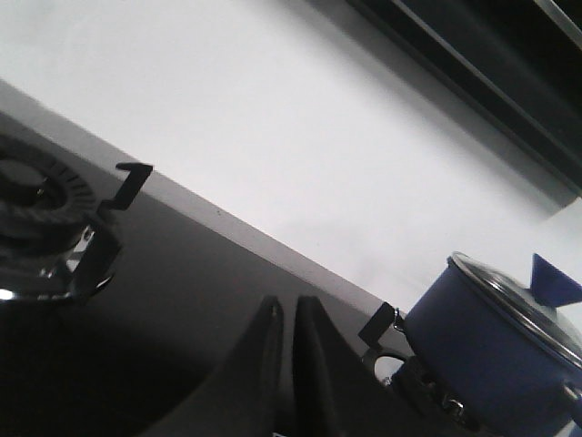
With 12 cm more along my pointing direction, would I still be short of the lid knob @ x=552, y=289?
yes
Where does the lid knob @ x=552, y=289 sit, left or right, with respect to the gripper? Tell me briefly.
Right, judging by the image.
